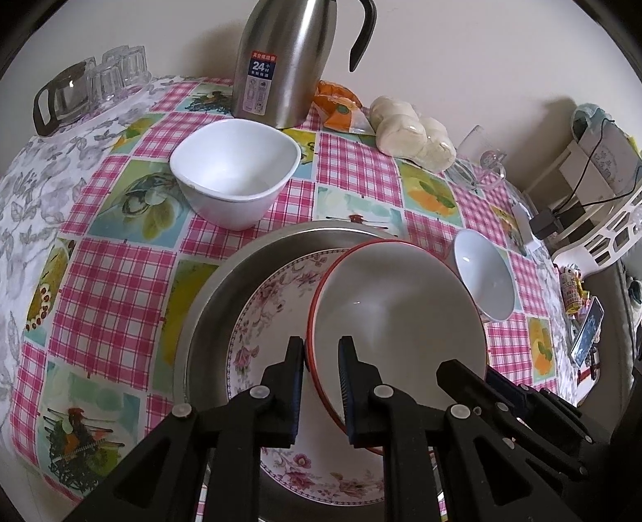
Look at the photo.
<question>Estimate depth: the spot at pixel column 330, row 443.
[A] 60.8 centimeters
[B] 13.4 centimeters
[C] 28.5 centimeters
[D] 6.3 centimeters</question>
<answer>[B]</answer>
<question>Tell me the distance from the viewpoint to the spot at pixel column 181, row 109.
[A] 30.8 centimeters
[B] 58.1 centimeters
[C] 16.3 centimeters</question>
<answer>[A]</answer>
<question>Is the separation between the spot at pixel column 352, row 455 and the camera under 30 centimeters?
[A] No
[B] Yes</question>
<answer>[B]</answer>
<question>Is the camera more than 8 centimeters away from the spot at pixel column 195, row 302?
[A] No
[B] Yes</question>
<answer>[B]</answer>
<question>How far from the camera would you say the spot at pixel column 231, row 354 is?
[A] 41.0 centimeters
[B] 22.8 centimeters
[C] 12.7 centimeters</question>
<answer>[C]</answer>
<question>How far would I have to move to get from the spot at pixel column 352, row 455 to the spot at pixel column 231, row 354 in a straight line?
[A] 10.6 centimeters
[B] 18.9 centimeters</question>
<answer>[A]</answer>
